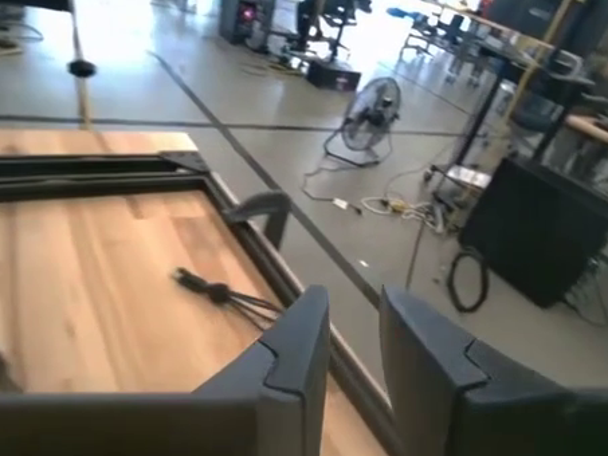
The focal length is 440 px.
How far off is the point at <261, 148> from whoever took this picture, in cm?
In camera coordinates, the point at <261, 148> has a depth of 287.4 cm.
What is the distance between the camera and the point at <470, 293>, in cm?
The point at <470, 293> sits 208.9 cm from the camera.
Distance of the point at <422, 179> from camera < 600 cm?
yep
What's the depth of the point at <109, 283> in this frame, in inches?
The point at <109, 283> sits 17.4 in from the camera.
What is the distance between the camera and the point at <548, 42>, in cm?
The camera sees the point at <548, 42> at a depth of 218.6 cm.
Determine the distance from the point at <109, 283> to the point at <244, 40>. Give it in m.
The estimated distance from the point at <244, 40> to the point at <109, 283> is 4.985 m.
